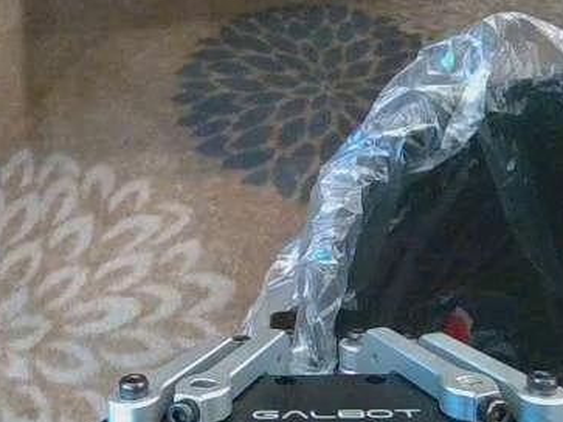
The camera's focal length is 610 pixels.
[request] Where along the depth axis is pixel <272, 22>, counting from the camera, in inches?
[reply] I'd say 33.6 inches.
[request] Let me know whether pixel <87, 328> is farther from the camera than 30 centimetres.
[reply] yes
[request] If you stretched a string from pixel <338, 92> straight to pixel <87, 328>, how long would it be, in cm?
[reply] I get 41.6 centimetres.
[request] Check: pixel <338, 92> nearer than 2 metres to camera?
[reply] yes
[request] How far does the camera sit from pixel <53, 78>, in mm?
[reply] The camera is 751 millimetres from pixel <53, 78>.
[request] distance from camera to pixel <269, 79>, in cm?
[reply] About 77.7 centimetres from the camera.
